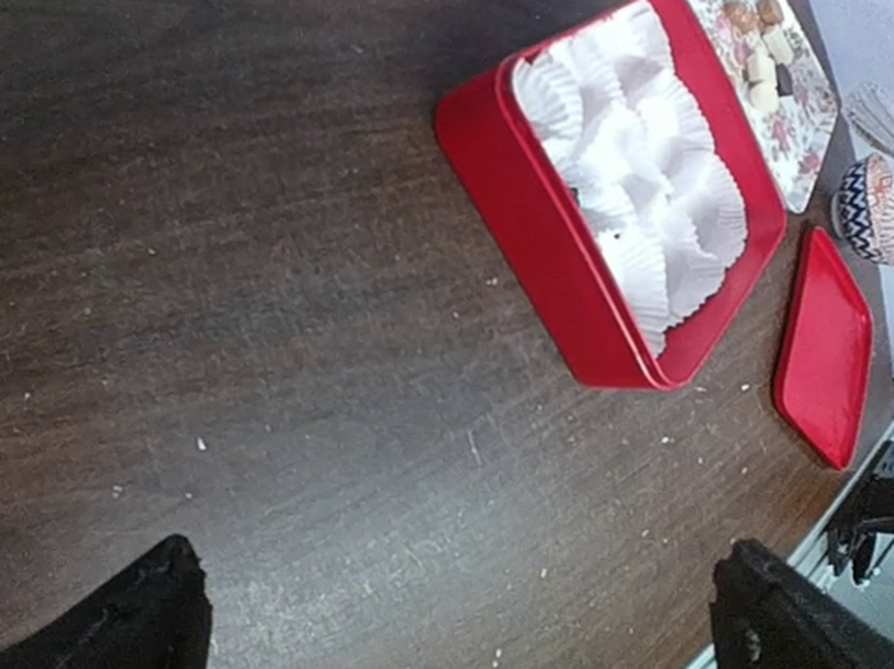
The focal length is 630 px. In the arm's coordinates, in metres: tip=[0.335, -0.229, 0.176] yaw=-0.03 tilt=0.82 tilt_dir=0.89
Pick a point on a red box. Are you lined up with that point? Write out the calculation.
Red box: pixel (523, 202)
Spot straight below the gripper: (233, 460)
Offset right in the image ≈ 0.119 m
Offset up in the image ≈ 0.116 m
Image right, in the arm's axes = (cos(yaw), sin(yaw)) = (cos(-0.03), sin(-0.03)) = (1.000, -0.030)
Image up, in the arm's axes = (-sin(yaw), cos(yaw)) = (0.030, 1.000)
Move = offset right * image right + offset up * image up = 0.119 * (1.000, -0.030) + 0.116 * (0.030, 1.000) = (0.122, 0.112) m
Target = tip + move = (0.335, -0.229) + (0.122, 0.112) = (0.457, -0.117) m
Length of the move = sqrt(0.122^2 + 0.112^2) = 0.166 m
Lined up (within 0.02 m)? 0.166 >= 0.02, so no
